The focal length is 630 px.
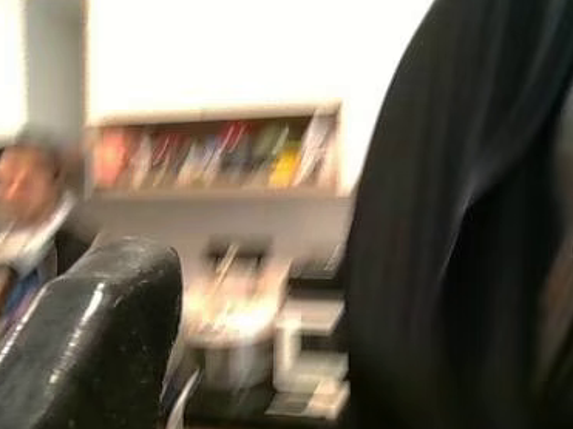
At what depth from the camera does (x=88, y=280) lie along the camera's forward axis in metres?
0.075

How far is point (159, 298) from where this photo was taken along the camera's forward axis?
8.5 cm

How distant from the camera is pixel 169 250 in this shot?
0.307 feet

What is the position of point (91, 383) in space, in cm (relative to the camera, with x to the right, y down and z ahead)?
(-2.0, 1.7, 6.5)

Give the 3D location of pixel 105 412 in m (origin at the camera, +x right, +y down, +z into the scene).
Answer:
(-0.019, 0.021, 0.068)

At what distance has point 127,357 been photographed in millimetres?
74

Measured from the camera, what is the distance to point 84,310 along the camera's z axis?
0.069 meters

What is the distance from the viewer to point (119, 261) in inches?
3.20

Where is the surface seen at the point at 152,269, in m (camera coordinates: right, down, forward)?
(-0.017, 0.007, 0.084)

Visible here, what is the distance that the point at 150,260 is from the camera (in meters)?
0.085

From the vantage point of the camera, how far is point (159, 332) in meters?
0.085

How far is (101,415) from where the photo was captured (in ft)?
0.219
